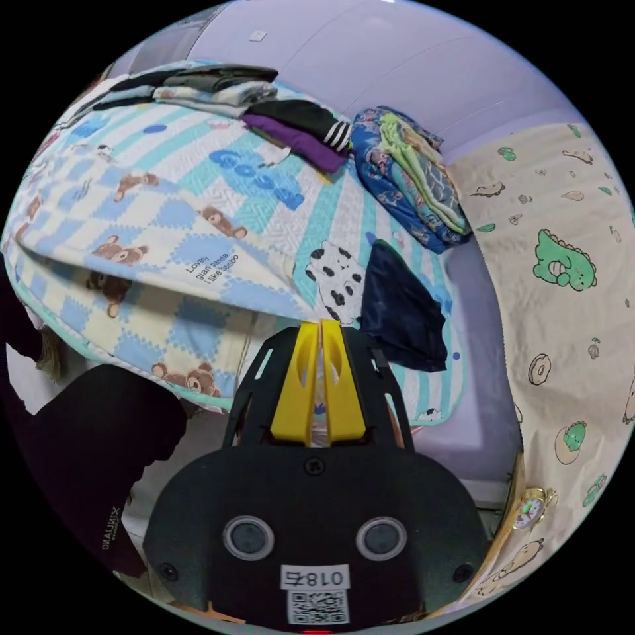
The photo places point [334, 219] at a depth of 0.51 m.
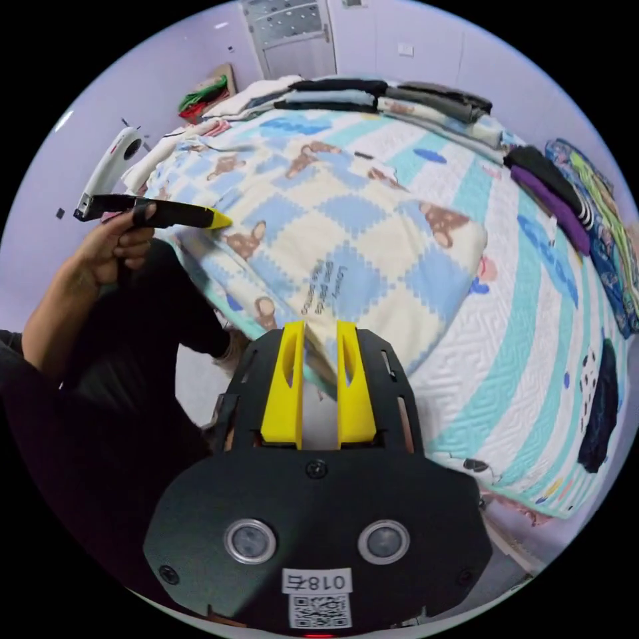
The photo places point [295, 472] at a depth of 0.04 m.
